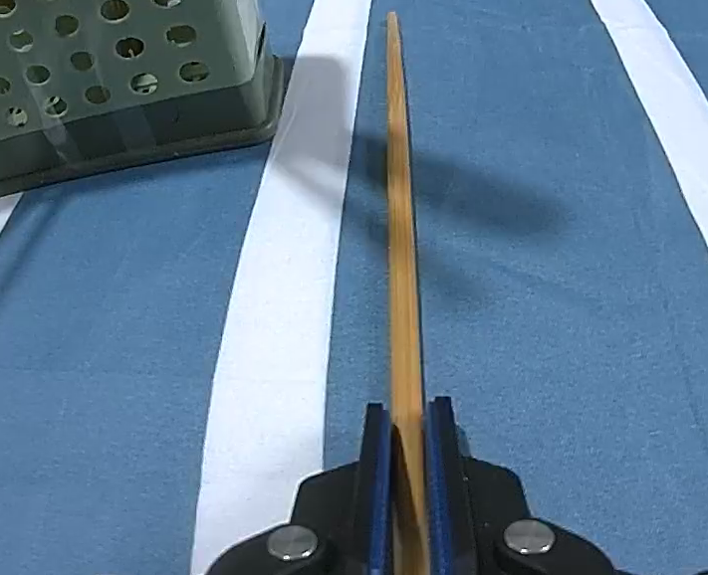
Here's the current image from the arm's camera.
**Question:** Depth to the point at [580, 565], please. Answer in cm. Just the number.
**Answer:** 7

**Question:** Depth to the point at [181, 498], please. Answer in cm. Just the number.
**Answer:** 13

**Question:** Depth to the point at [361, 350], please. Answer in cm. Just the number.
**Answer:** 15

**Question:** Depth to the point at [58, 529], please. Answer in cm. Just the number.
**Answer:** 13

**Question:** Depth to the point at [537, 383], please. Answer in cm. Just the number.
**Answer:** 13

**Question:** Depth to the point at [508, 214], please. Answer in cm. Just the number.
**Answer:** 17

